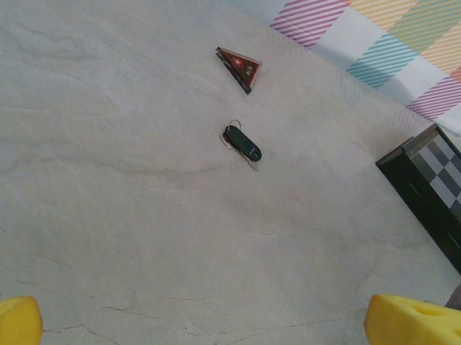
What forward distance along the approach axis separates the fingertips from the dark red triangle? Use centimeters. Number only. 35.8
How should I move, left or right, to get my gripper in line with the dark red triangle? right
